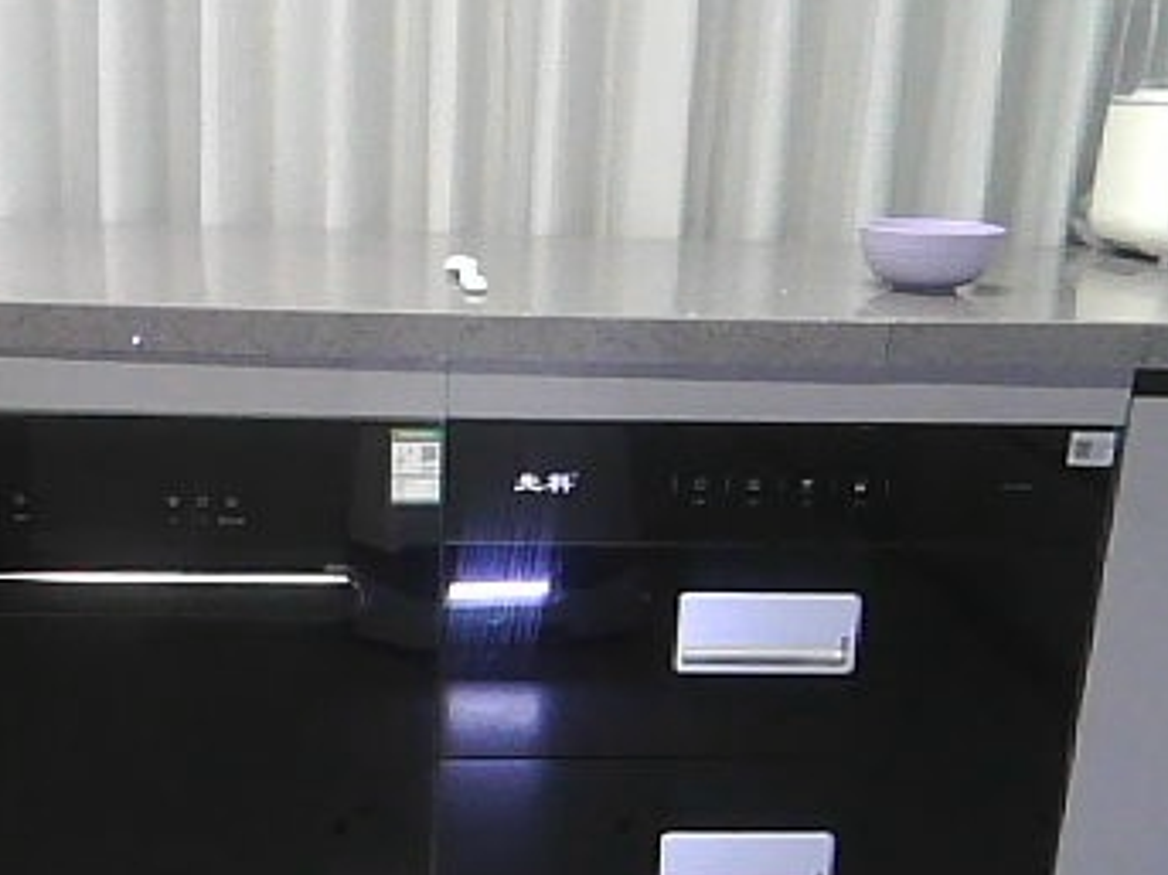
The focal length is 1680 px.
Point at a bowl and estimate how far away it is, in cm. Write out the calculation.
Location: (917, 250)
Edges: (866, 255), (992, 255)
Size in pixels = 992 − 866 = 126 px
True size ≈ 11.0 cm
Depth = focal length × true size / size in pixels = 1680 × 11.0 / 126 = 146.7 cm
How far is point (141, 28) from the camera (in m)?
1.903
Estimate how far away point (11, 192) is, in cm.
194.1
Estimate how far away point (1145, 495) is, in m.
1.466
